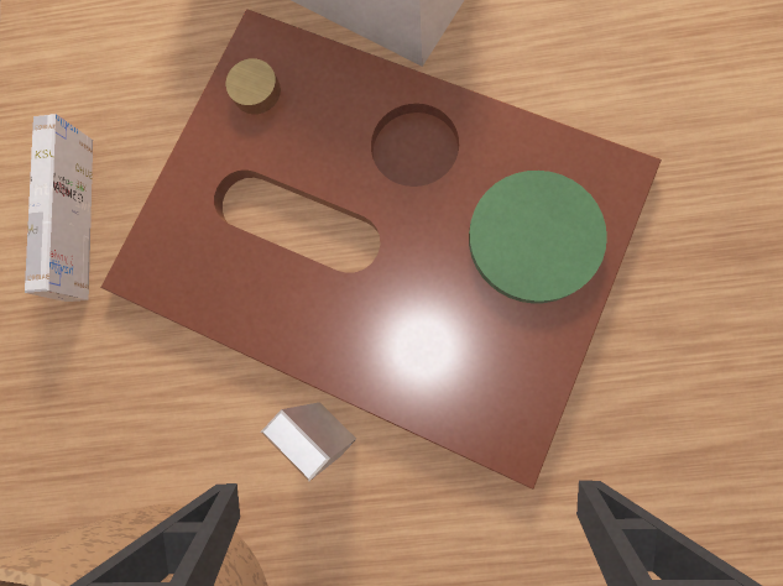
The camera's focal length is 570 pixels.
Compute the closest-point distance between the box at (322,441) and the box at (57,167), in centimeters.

10.9cm.

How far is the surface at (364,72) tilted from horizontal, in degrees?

0 degrees.

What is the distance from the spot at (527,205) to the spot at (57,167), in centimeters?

19.3cm.

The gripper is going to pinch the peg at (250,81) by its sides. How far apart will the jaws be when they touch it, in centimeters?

2.2cm.

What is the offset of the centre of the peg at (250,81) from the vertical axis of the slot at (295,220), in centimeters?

6.2cm.

